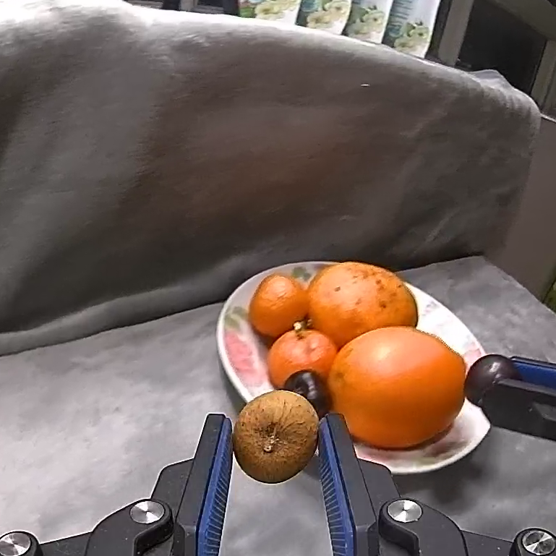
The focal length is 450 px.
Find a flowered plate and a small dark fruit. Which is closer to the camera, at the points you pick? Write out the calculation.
Flowered plate: pixel (241, 349), depth ≈ 25.4 cm
Small dark fruit: pixel (310, 382), depth ≈ 22.0 cm
Compare the depths: 22.0 < 25.4
Closer to the camera: small dark fruit
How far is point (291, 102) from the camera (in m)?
0.257
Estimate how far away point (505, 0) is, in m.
1.124
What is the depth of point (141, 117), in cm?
20.8
